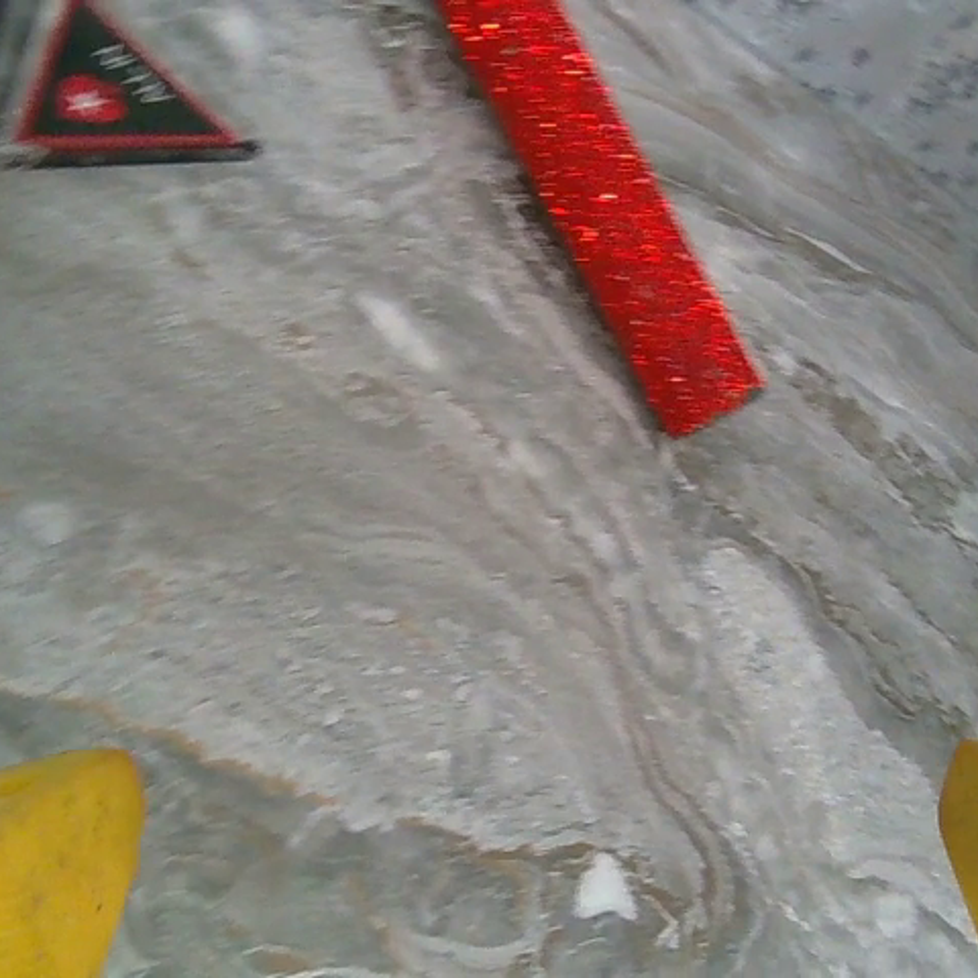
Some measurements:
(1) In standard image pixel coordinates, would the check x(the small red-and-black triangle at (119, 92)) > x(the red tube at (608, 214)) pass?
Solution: No
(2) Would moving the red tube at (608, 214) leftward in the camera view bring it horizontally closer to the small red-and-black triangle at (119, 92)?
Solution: Yes
